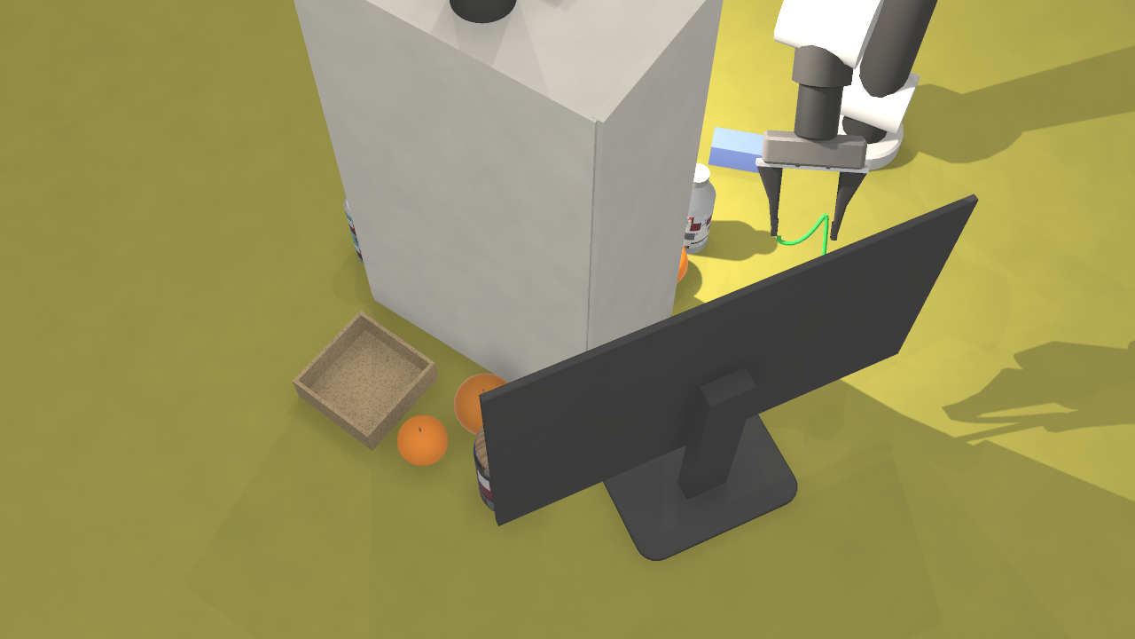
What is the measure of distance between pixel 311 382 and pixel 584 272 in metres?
0.51

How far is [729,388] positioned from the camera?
127.0 cm

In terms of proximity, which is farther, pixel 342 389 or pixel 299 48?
pixel 299 48

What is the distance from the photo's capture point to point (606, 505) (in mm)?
1502

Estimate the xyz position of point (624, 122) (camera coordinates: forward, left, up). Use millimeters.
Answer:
(1056, -50, 172)

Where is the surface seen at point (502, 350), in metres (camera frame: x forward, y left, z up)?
(1.510, 0.081, -0.038)

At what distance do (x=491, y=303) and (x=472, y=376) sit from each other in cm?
14.1

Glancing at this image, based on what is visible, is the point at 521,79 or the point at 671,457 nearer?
the point at 521,79

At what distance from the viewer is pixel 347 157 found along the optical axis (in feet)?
4.43

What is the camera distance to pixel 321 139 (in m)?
1.78

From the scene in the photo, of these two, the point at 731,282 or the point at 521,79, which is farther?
the point at 731,282

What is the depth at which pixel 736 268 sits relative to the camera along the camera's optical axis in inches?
65.81

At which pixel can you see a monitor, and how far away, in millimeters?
(709, 390), 1269 millimeters

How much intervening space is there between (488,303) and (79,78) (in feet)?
2.74

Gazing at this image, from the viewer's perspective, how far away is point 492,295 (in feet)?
4.59

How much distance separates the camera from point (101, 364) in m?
1.59

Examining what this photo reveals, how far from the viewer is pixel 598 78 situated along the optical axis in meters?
1.03

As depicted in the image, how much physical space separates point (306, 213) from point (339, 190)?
58 millimetres
